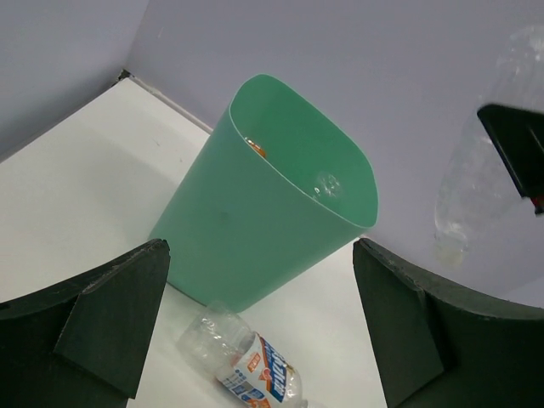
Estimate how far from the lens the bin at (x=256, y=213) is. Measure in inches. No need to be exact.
13 in
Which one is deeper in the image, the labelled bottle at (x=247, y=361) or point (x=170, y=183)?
Point (x=170, y=183)
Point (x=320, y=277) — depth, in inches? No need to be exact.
26 in
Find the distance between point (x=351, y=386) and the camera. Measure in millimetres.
544 mm
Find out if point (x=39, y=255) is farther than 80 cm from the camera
No
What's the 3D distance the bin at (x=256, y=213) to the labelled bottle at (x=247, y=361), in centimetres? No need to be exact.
19 cm
